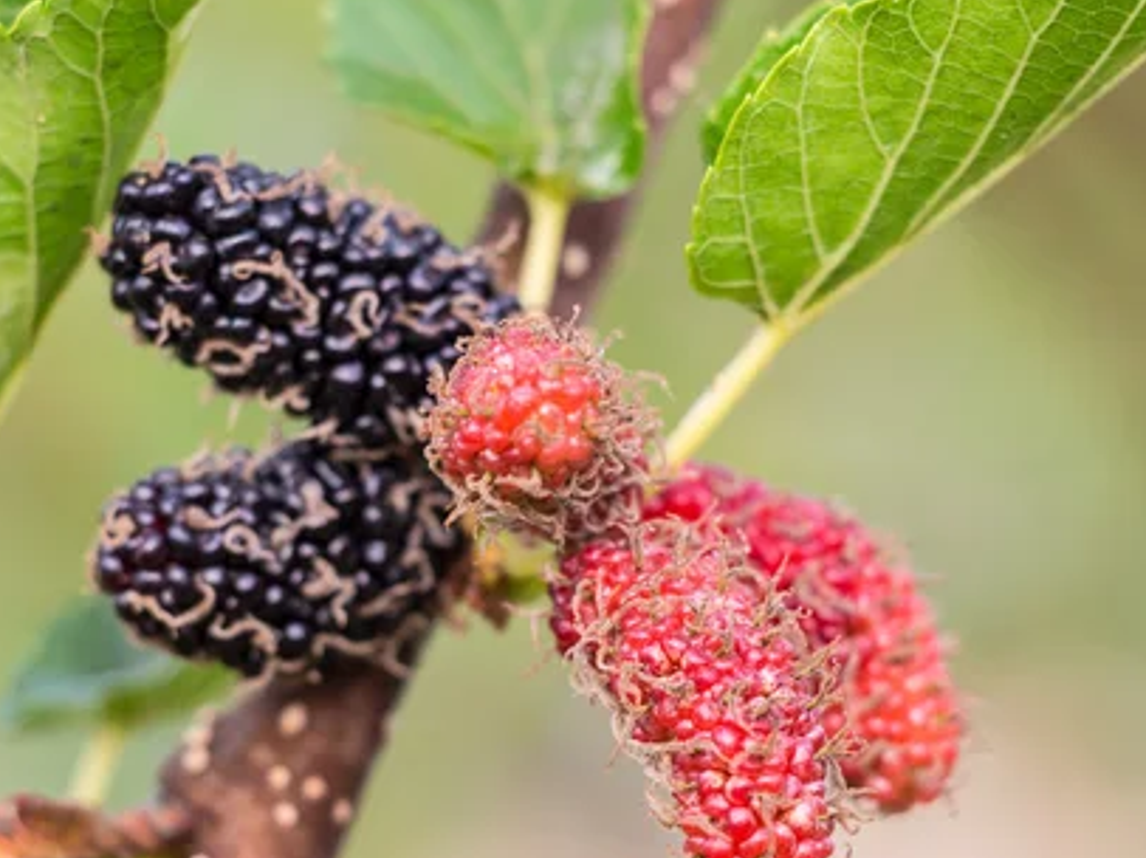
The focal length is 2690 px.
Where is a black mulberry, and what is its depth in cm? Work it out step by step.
Position in the image: (297, 292)
Edge pixels: (114, 224), (455, 351)
Size in the image = sqrt((455 - 114)**2 + (351 - 224)**2) = 364 px
True size ~ 2.2 cm
Distance from the camera = focal length * true size / size in the image = 2690 * 2.2 / 364 = 16.3 cm
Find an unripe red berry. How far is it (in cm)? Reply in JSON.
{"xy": [709, 707], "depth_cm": 14.9}
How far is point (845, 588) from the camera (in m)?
0.17
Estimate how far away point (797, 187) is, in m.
0.16
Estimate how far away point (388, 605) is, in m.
0.17
